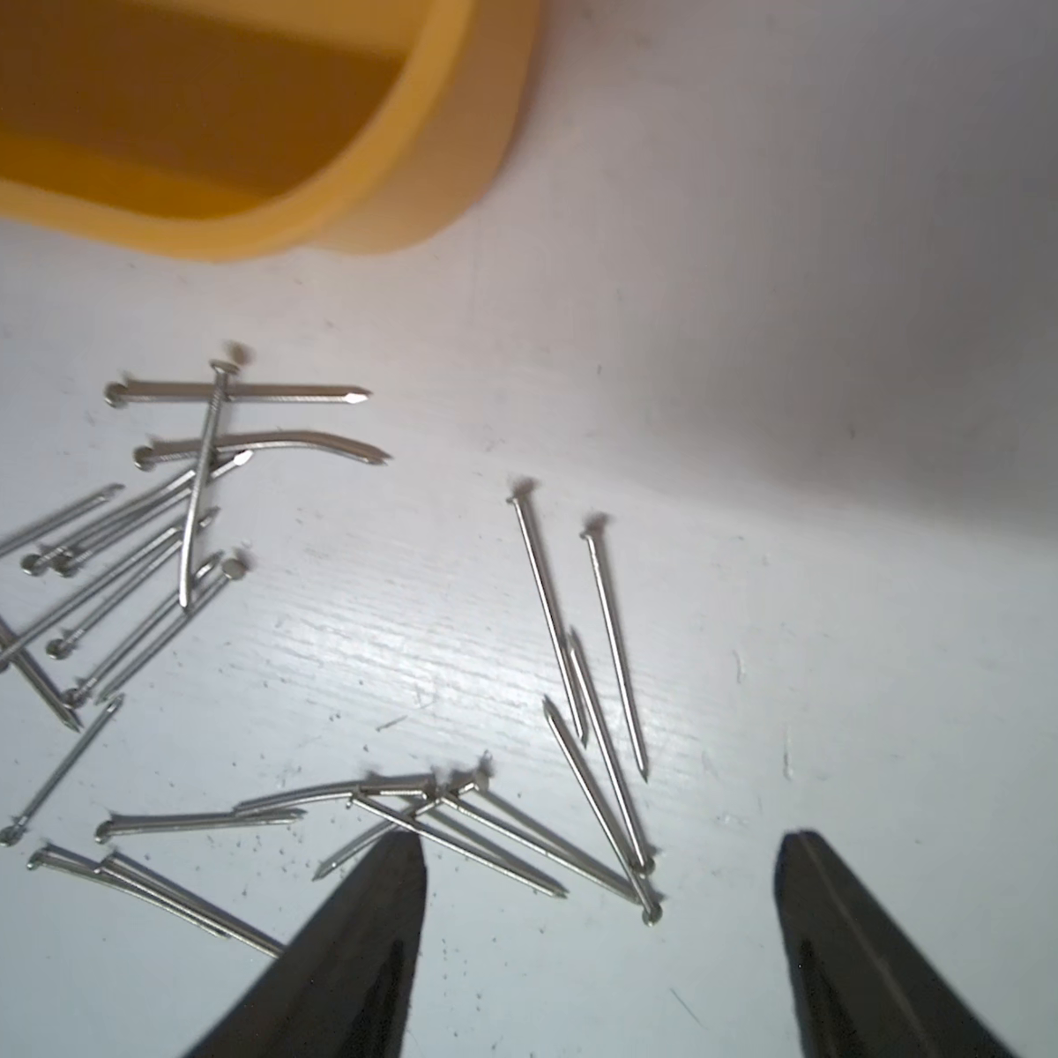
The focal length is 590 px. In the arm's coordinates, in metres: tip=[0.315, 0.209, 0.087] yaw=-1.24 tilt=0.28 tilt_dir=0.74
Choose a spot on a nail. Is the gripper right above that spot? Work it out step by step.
Nail: at (11, 831)
Where the gripper would land: (632, 648)
Error right in the image ≈ -0.219 m
Error up in the image ≈ -0.074 m
Image right, in the arm's axes = (cos(yaw), sin(yaw)) = (cos(-1.24), sin(-1.24)) = (0.325, -0.946)
Image up, in the arm's axes = (-sin(yaw), cos(yaw)) = (0.946, 0.325)
Move = error right × image right + error up × image up = -0.219 × (0.325, -0.946) + (-0.074) × (0.946, 0.325) = (-0.141, 0.183) m
Goal = tip + move = (0.315, 0.209) + (-0.141, 0.183) = (0.174, 0.392) m
Length of the move = √((-0.141)² + 0.183²) = 0.231 m
Lined up (within 0.02 m)? 0.231 ≥ 0.02, so no
